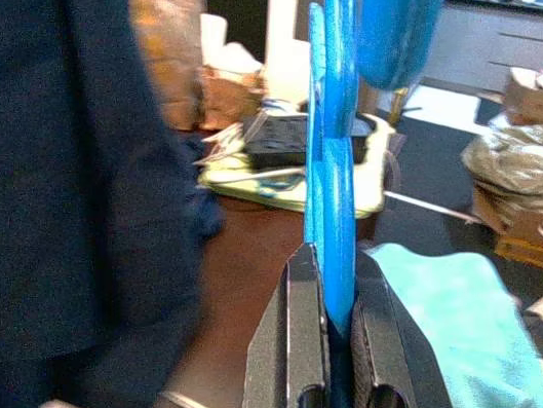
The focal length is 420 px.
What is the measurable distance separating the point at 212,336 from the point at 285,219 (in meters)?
0.203

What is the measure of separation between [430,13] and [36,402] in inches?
14.82

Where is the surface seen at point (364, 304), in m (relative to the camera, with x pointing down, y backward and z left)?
(0.019, -0.076, -0.017)

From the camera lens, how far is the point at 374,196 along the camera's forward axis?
56.8 centimetres

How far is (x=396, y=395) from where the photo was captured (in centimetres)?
6.3

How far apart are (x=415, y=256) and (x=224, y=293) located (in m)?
0.283

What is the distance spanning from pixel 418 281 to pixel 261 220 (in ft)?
0.702

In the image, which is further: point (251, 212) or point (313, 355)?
point (251, 212)

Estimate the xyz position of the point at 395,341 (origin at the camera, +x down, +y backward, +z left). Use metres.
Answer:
(0.024, -0.071, -0.021)

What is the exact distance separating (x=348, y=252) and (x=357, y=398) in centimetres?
2.5

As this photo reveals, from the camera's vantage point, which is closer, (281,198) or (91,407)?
(91,407)

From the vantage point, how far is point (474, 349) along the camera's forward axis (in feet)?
1.545

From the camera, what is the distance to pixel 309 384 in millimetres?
63

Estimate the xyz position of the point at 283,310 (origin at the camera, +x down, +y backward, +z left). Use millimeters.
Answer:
(20, -77, -2)

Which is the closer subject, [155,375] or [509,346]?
[155,375]

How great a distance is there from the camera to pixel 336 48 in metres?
0.078

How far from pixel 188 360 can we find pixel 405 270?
0.297m

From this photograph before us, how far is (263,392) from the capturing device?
0.065 meters

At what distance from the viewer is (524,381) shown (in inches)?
17.50

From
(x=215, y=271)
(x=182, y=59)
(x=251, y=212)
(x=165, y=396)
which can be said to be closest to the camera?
(x=165, y=396)

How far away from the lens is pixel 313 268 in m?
0.086

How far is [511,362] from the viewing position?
18.29 inches

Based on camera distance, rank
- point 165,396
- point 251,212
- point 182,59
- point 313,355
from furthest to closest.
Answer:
1. point 182,59
2. point 251,212
3. point 165,396
4. point 313,355
